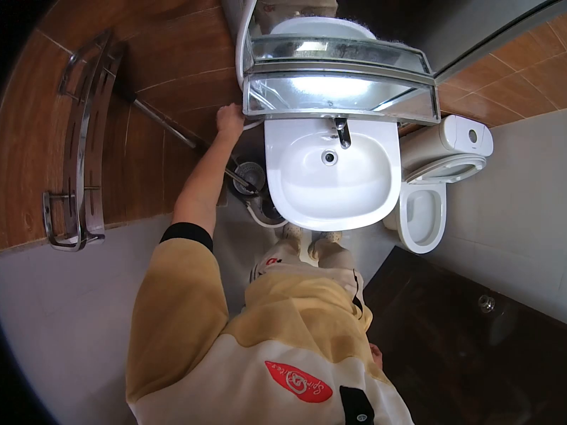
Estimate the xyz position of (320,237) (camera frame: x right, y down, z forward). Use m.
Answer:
(0.249, 0.170, 1.460)

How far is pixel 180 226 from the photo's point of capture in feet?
0.90

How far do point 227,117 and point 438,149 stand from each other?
795 millimetres

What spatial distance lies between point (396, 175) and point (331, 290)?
42.0cm

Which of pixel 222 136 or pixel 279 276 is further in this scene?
pixel 279 276

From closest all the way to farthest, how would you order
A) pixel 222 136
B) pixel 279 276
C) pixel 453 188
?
pixel 222 136 → pixel 279 276 → pixel 453 188

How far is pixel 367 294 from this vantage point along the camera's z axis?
4.339 ft

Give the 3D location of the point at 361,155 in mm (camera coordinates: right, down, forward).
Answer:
(278, -205, 729)

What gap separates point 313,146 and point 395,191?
327 mm

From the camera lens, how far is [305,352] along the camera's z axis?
23.7 cm

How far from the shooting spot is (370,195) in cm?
72.8

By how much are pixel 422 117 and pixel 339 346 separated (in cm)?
54.5

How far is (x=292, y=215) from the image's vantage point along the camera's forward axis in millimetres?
656

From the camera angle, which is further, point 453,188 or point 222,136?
point 453,188

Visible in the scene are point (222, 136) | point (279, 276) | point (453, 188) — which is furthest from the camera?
point (453, 188)

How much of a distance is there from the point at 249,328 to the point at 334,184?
0.63 meters

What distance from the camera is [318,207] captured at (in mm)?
693

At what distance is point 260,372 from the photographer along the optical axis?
169 millimetres

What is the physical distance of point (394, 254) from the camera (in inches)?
53.07

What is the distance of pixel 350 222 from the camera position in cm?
67.8

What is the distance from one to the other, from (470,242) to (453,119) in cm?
72.3

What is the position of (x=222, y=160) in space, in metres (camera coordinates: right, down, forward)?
(-0.127, -0.107, 0.430)
